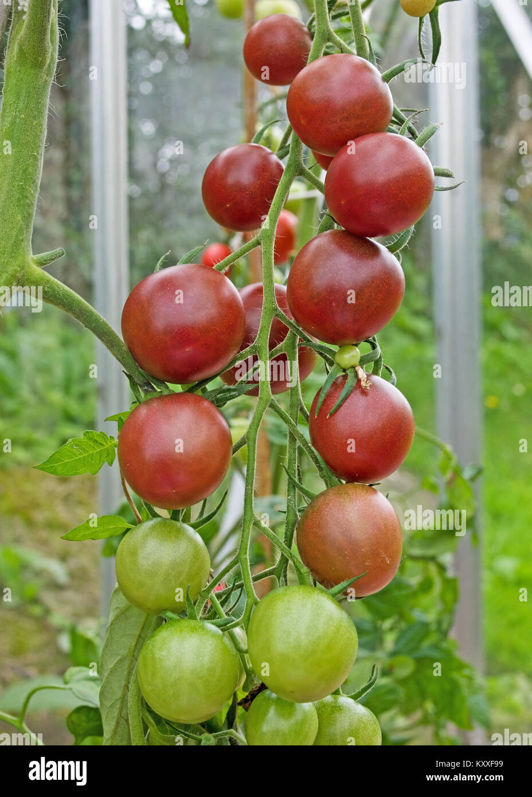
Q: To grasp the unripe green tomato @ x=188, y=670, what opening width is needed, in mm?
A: 29 mm
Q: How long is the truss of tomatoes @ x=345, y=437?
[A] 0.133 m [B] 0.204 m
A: [B] 0.204 m
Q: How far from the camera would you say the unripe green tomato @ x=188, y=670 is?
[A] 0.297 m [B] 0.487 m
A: [A] 0.297 m
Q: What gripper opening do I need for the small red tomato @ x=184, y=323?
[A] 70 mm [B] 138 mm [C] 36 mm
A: [C] 36 mm
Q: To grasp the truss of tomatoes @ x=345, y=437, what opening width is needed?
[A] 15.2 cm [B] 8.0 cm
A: [B] 8.0 cm
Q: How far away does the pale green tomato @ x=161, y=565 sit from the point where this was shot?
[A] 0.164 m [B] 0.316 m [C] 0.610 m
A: [B] 0.316 m
